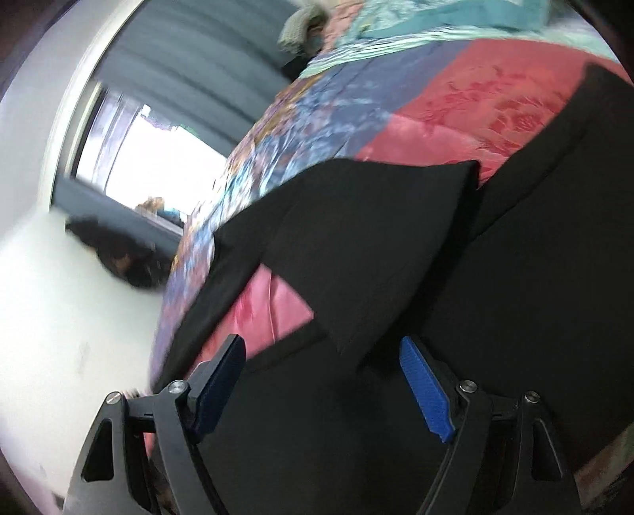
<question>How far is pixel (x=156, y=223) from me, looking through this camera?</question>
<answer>7.8 ft</answer>
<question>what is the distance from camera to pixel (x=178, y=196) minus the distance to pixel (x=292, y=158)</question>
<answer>8.5 ft</answer>
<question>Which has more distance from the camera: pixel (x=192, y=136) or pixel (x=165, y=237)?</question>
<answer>Pixel (x=165, y=237)</answer>
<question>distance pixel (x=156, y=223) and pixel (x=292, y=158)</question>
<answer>9.1 ft</answer>
